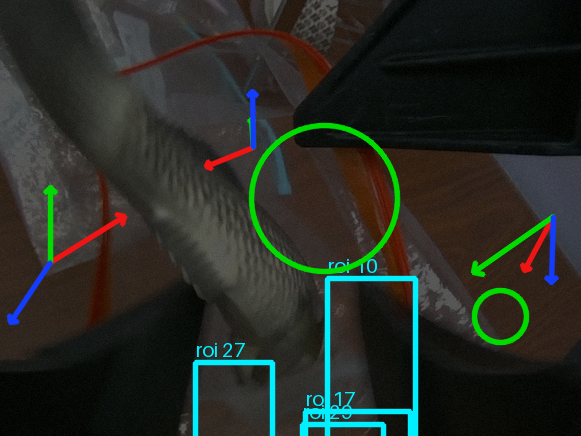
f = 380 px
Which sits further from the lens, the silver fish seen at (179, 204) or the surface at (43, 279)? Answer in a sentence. The surface at (43, 279) is further away.
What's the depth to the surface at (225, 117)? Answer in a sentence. The surface at (225, 117) sits about 41.8 centimeters away.
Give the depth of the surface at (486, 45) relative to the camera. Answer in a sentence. It's about 9.8 centimeters away.
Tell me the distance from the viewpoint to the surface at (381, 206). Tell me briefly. 12.8 centimeters, roughly.
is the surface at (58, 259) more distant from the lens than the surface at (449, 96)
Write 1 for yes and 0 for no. 1
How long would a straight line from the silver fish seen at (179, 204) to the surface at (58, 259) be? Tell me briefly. roughly 24.1 centimeters
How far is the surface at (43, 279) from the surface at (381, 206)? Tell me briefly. roughly 27.7 centimeters
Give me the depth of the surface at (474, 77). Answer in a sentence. I'd estimate 10.2 centimeters.
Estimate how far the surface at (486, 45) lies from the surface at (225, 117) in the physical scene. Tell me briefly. Straight line: 34.8 centimeters.
